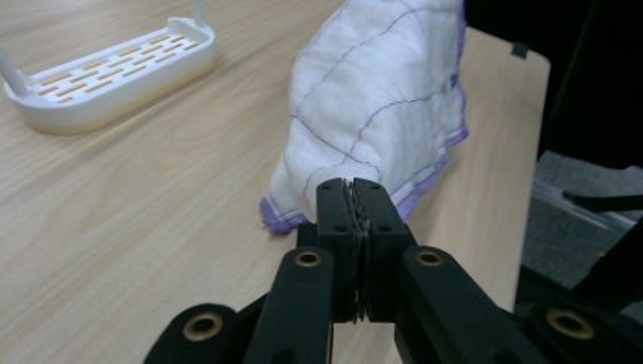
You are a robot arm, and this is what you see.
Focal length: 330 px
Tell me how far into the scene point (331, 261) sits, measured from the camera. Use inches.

Point (331, 261) sits about 2.7 inches away.

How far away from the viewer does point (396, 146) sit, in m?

Somewhere near 0.166 metres.

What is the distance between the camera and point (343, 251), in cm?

I'd estimate 7.6 centimetres.

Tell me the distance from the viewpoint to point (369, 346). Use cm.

Its depth is about 17.2 centimetres.

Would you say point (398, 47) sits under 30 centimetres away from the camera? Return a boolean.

True

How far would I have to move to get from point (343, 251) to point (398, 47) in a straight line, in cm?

Estimated: 13.0 centimetres.

